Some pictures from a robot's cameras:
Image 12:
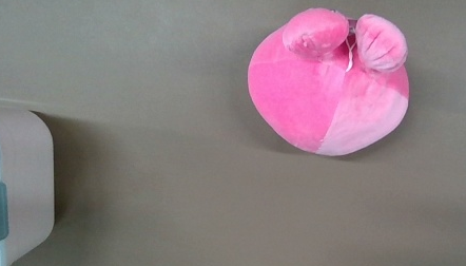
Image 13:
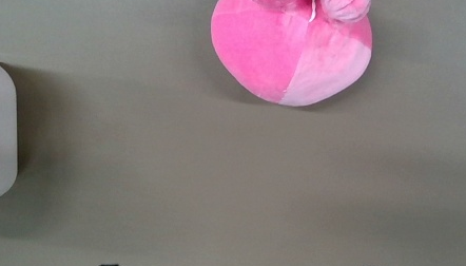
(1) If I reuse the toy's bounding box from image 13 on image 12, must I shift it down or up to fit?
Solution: Down
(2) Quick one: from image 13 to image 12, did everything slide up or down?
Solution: Down
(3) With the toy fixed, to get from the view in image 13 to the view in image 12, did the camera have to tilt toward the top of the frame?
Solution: Yes
